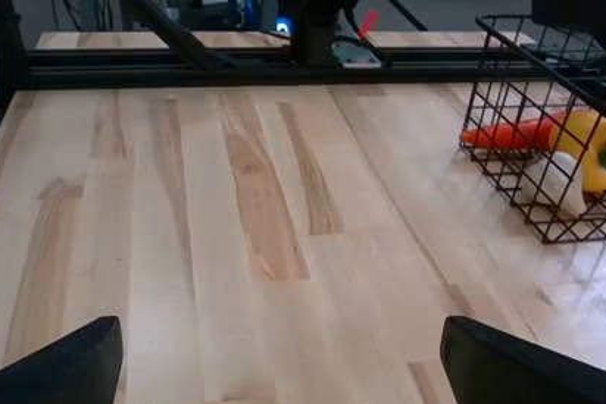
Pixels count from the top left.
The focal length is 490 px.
How far away along the pointing direction is the yellow pepper at (x=599, y=175) from the gripper fingertips? In centimeters, please. Round it. Tell me briefly.
Answer:
Roughly 33 centimetres ahead of the tips.
Side of the yellow pepper at (x=599, y=175) with respect to the end effector: left or right? Answer in a sentence.
Answer:
That's right.
